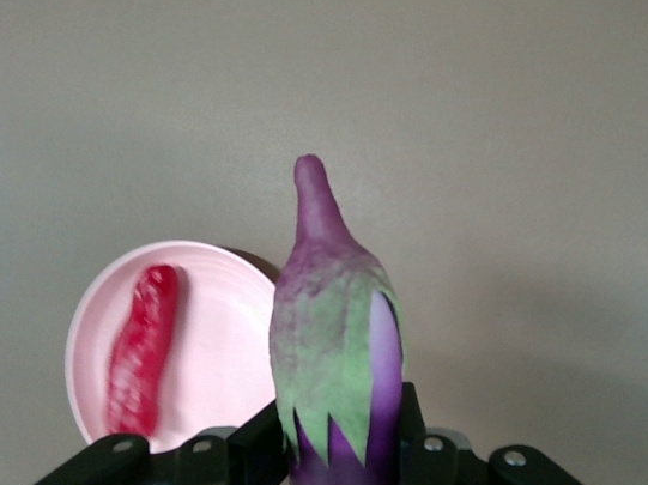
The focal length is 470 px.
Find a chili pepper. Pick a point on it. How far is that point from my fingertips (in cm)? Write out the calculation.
Where the fingertips would meet: at (348, 424), depth ≈ 16.4 cm
Chili pepper: at (141, 350), depth ≈ 33.0 cm
Ahead = object depth - fingertip depth = 33.0 - 16.4 = 16.6 cm
Right of the fingertips ≈ -15.8 cm
Down from the fingertips ≈ 1.0 cm
Straight-line distance = √(ahead² + right² + down²) = √(16.6² + (-15.8)² + 1.0²) = 22.9 cm
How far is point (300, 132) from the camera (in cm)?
34.5
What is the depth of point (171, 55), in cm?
36.2
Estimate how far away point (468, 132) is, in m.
0.32
